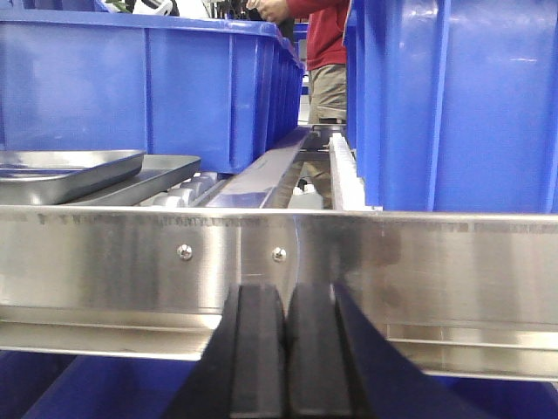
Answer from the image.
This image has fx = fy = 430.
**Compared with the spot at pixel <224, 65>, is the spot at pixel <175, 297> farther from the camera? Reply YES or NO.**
NO

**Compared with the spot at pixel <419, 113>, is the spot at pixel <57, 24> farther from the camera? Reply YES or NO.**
YES

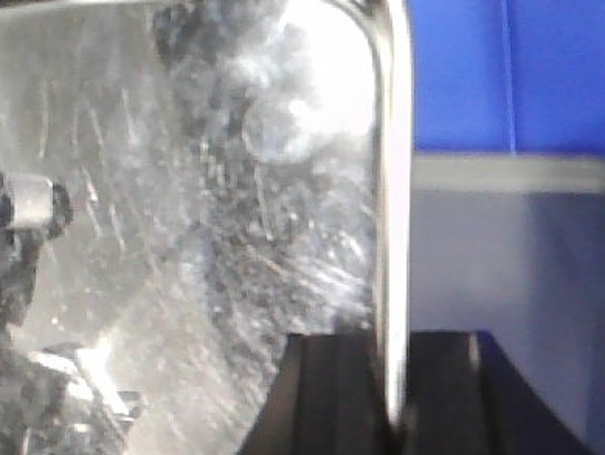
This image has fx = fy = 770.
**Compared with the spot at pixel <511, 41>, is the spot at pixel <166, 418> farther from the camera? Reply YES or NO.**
NO

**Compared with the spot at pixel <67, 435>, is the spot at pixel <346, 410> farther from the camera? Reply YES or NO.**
NO

